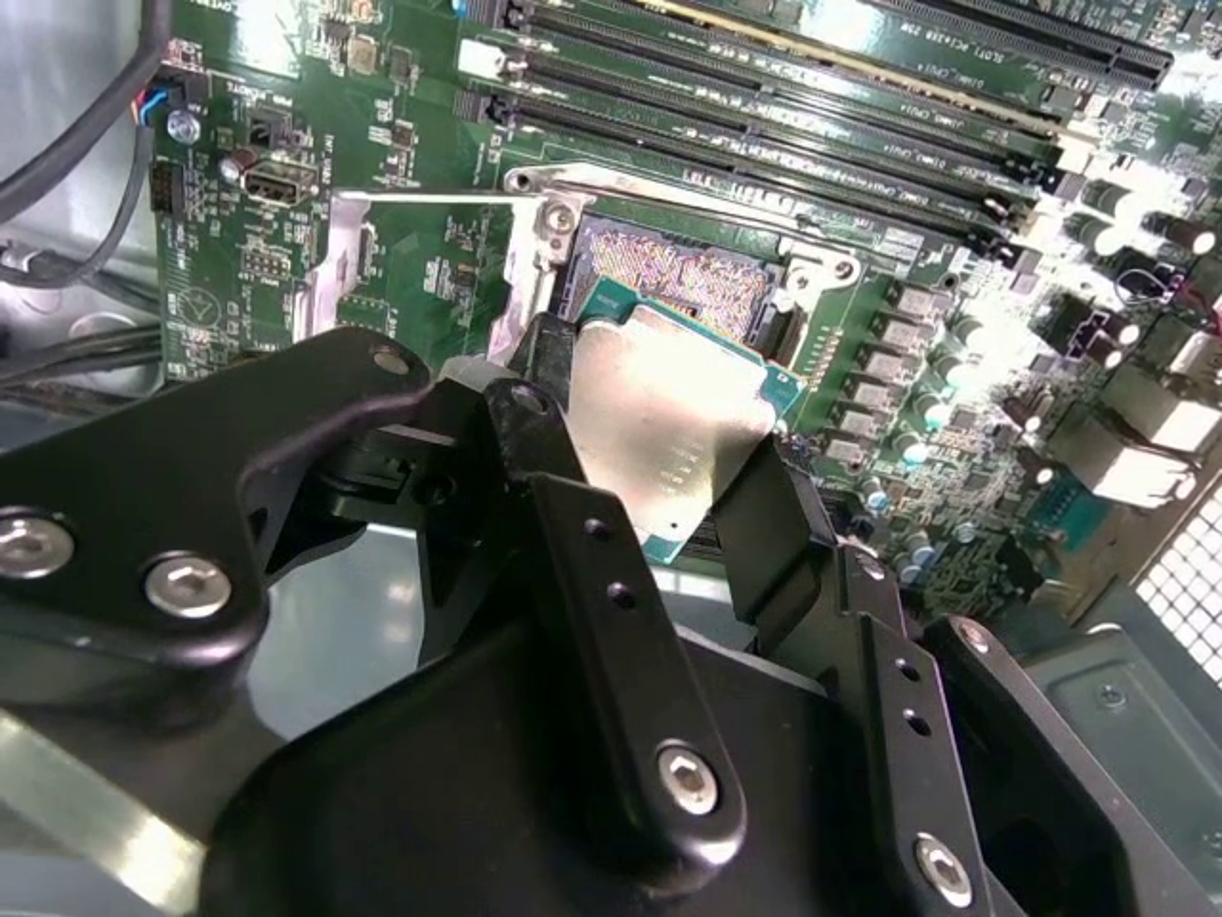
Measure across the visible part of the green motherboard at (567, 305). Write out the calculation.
Physical size ~ 30.2 cm
Opposite edges: (165, 305), (1207, 305)
Apparent size = 1207 - 165 = 1042 px
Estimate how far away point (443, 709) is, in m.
0.068
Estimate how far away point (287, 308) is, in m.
0.222
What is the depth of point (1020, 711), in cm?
9.8
